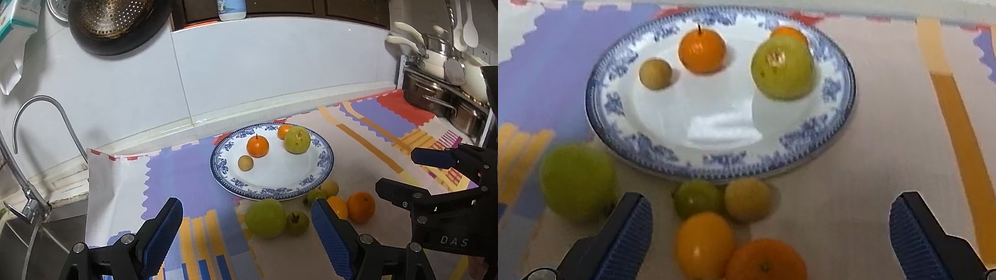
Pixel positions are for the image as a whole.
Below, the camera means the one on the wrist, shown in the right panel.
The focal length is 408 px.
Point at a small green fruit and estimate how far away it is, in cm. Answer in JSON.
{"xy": [698, 198], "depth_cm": 22.7}
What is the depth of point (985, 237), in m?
0.227
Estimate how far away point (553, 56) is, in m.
0.371
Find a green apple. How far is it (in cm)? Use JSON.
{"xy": [783, 68], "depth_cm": 29.8}
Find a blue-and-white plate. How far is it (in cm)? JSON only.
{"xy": [660, 144], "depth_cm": 27.9}
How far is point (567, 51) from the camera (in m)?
0.378
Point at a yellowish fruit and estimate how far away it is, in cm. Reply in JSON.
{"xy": [748, 200], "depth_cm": 23.1}
